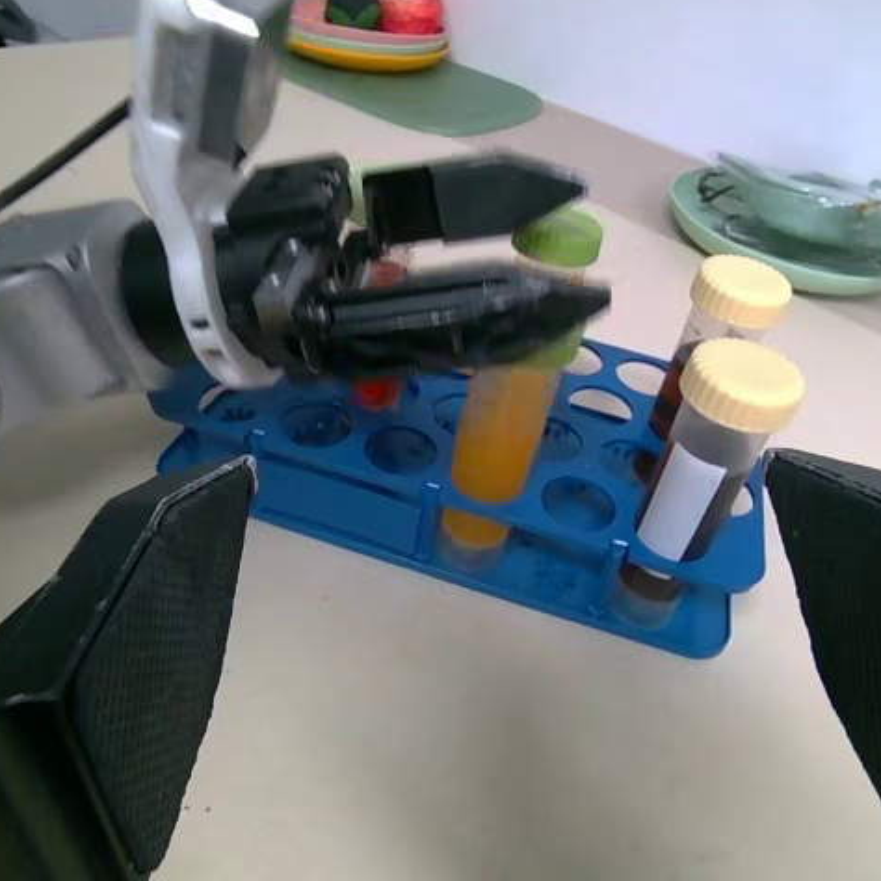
Compared with 5.3 cm, is the cream cap at (x=746, y=387) narrower?
1: No 2: Yes
2
Quick one: in the image, is the cream cap at (x=746, y=387) right of the green cap at (x=565, y=238) or left of it?
1: left 2: right
2
Image-space vertical direction needed to move the green cap at (x=565, y=238) onto the cream cap at (x=746, y=387): up or down?
1: down 2: up
1
